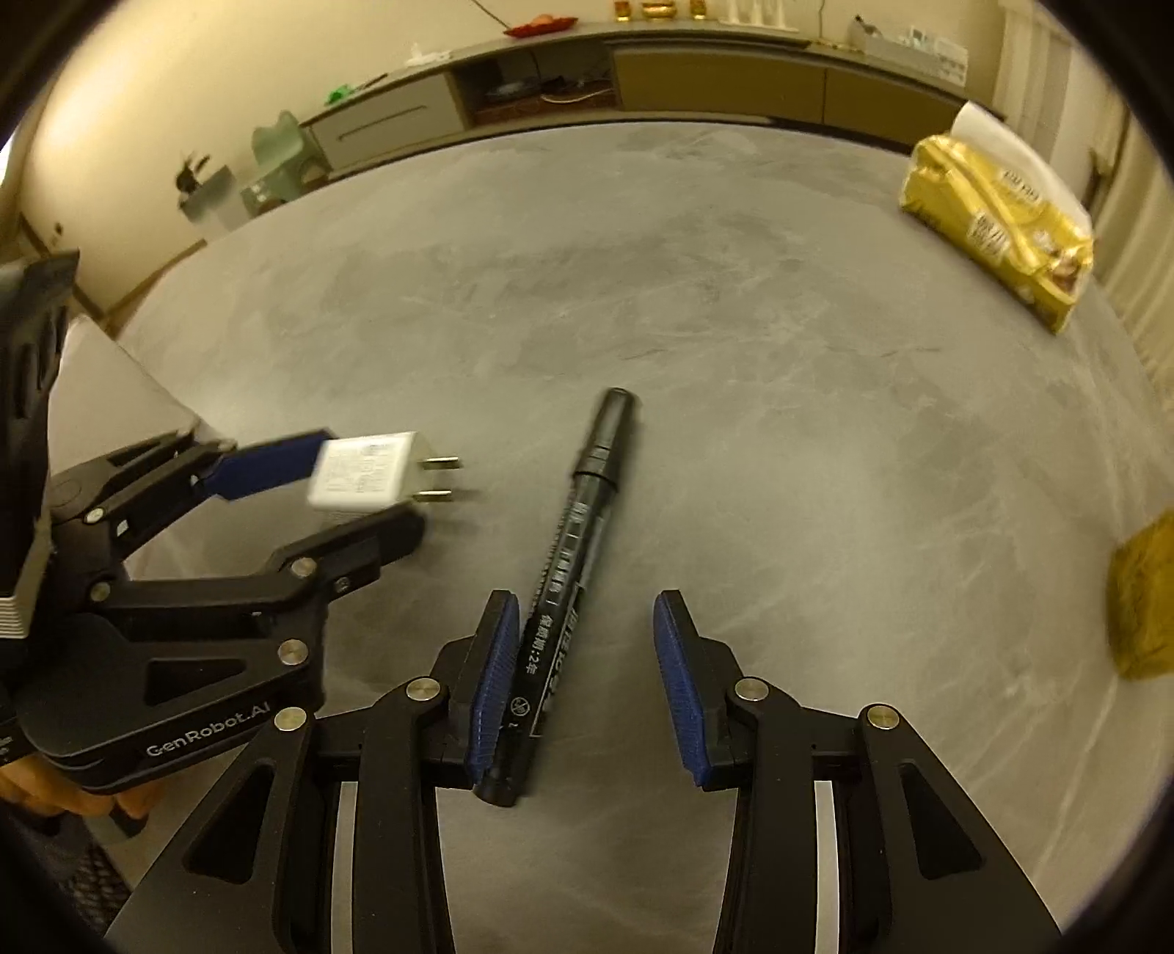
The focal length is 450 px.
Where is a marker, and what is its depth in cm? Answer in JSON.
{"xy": [556, 607], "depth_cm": 12.7}
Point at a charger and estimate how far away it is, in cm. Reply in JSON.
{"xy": [360, 475], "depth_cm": 14.6}
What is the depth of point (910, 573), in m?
0.118
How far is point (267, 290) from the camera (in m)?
0.284
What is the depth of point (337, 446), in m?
0.154
